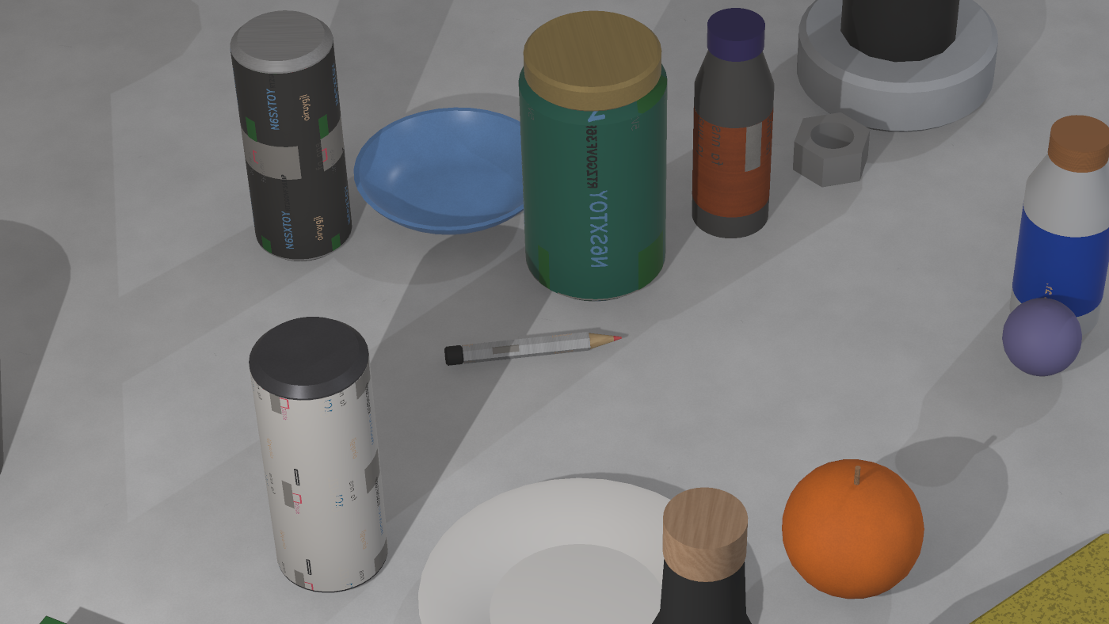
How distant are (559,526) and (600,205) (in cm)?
17.8

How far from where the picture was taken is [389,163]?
1.373 metres

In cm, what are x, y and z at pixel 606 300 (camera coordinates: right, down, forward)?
(2.8, -0.6, 129.5)

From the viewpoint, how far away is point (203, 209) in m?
1.362

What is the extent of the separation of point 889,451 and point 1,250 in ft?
1.637

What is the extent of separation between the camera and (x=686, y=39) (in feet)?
4.831

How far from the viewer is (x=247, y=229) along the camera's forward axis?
134.8cm

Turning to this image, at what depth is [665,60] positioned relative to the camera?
145.7 centimetres

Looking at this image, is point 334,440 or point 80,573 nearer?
point 334,440

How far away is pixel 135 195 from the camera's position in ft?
4.504

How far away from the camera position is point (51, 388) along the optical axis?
1.256m

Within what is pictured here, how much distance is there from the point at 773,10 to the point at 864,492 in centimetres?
47.1

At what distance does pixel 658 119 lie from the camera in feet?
4.043

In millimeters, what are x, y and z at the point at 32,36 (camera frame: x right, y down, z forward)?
(-320, -168, 1491)

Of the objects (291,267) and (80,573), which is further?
(291,267)

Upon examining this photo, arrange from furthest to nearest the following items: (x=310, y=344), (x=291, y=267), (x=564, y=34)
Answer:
1. (x=291, y=267)
2. (x=564, y=34)
3. (x=310, y=344)

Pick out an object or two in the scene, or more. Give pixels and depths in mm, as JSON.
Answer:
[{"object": "pencil", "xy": [525, 348], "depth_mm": 1259}, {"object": "nut", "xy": [831, 150], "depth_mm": 1356}]

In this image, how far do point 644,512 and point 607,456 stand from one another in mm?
55
